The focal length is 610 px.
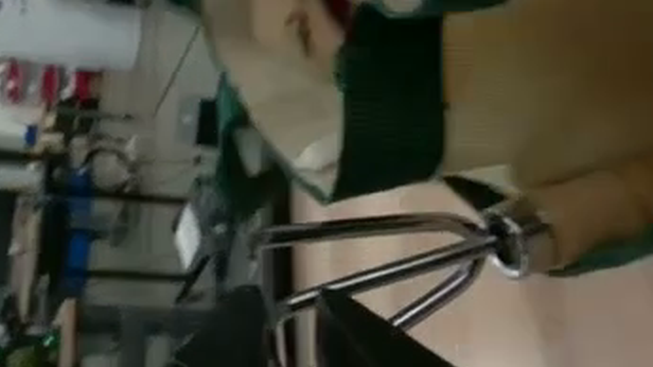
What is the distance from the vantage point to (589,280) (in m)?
0.251

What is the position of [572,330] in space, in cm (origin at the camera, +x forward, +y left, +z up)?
(25.6, -9.6, -5.8)

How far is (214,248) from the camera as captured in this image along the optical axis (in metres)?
2.950

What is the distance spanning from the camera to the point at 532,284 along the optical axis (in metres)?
0.275

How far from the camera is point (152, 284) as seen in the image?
3.158 meters

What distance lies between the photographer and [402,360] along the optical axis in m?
0.077

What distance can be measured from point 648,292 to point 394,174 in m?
0.122

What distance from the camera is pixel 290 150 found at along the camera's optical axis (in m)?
0.183

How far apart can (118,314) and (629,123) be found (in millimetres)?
2891

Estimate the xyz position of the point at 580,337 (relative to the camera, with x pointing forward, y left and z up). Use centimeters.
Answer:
(25.2, -9.7, -6.0)

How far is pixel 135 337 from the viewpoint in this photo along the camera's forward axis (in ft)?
9.162

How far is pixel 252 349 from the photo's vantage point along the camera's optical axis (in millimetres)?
78

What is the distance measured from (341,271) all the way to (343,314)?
326 millimetres

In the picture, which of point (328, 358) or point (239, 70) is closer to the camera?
point (328, 358)

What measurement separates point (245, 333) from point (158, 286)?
3.259 meters

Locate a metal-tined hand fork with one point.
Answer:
[447,256]
